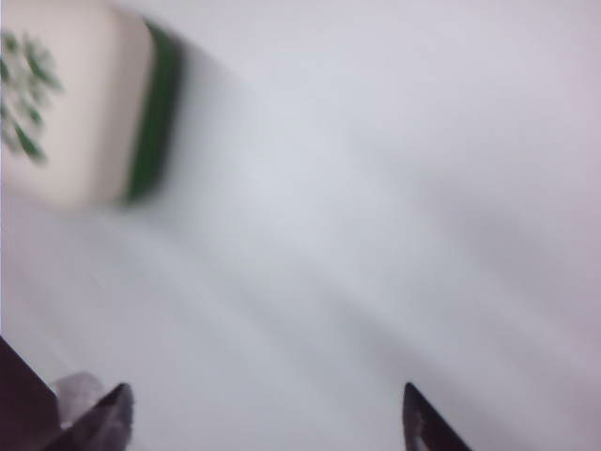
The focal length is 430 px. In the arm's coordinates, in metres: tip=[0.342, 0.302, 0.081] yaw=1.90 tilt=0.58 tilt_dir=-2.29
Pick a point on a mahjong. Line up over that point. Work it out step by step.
Mahjong: pixel (76, 104)
Going straight down, the gripper lands at: (368, 288)
Gap right in the image ≈ -0.120 m
Gap up in the image ≈ 0.083 m
Image right, in the arm's axes = (cos(yaw), sin(yaw)) = (cos(1.90), sin(1.90)) = (-0.323, 0.946)
Image up, in the arm's axes = (-sin(yaw), cos(yaw)) = (-0.946, -0.323)
Move = gap right * image right + gap up * image up = -0.120 * (-0.323, 0.946) + 0.083 * (-0.946, -0.323) = (-0.040, -0.140) m
New position = tip + move = (0.342, 0.302) + (-0.040, -0.140) = (0.302, 0.162) m
Distance to move = sqrt((-0.040)^2 + (-0.140)^2) = 0.146 m
Lined up already (within 0.02 m)? 0.146 >= 0.02, so no
